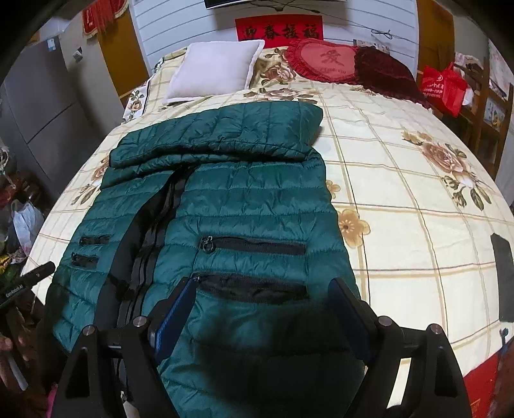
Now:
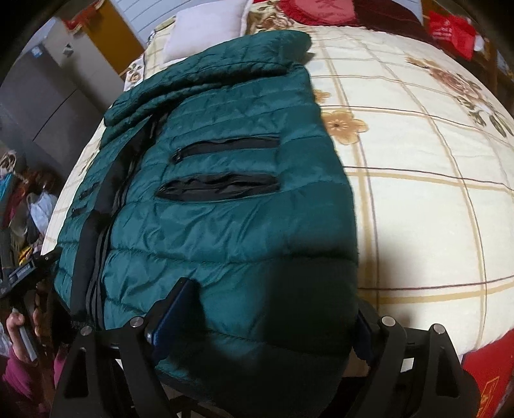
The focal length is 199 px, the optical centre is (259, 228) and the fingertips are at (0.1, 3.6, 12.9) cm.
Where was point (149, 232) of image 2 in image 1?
[191, 320]
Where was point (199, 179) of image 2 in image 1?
[238, 279]
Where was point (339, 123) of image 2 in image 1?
[347, 225]
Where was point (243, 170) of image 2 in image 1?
[279, 277]
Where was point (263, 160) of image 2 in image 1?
[295, 269]
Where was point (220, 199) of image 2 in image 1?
[261, 302]
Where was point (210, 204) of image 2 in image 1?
[253, 306]
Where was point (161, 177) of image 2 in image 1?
[192, 263]
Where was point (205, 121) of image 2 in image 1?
[232, 208]
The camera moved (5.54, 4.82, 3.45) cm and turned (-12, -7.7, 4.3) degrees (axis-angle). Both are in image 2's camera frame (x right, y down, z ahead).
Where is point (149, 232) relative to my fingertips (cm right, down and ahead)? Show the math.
Match in image 1: (191, 320)
Lens distortion: significant, but it mostly cancels in the depth
Corrected for the turn = (191, 320) rotated by (12, 7.7, -4.3) degrees = (228, 274)
Shift in x = 228 - 149 = 79 px
Pixels from centre = 228 - 259 = -31 px
Depth = (focal length * move right - pixels from centre * move ahead) / shift = (199 * 5.54 - (-31) * 3.45) / 79 = (1102.46 - (-106.95)) / 79 = 1209.41 / 79 = 15.3 cm
Right of the camera ≈ -9.4 cm
Down from the camera ≈ 0.4 cm
Offset = (right, down, depth) - fingertips = (-9.4, 0.4, 15.3) - (0.1, 3.6, 12.9) = (-9.5, -3.2, 2.4) cm
Between the fingers? no
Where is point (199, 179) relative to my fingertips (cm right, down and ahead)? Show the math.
Match in image 1: (238, 279)
Lens distortion: small
Corrected for the turn = (238, 279) rotated by (12, 7.7, -4.3) degrees = (267, 236)
Shift in x = 267 - 199 = 68 px
Pixels from centre = 267 - 259 = 8 px
Depth = (focal length * move right - pixels from centre * move ahead) / shift = (199 * 5.54 - 8 * 3.45) / 68 = (1102.46 - 27.6) / 68 = 1074.86 / 68 = 15.8 cm
Right of the camera ≈ -5.0 cm
Down from the camera ≈ -4.1 cm
Offset = (right, down, depth) - fingertips = (-5.0, -4.1, 15.8) - (0.1, 3.6, 12.9) = (-5.1, -7.7, 2.9) cm
Between the fingers? no
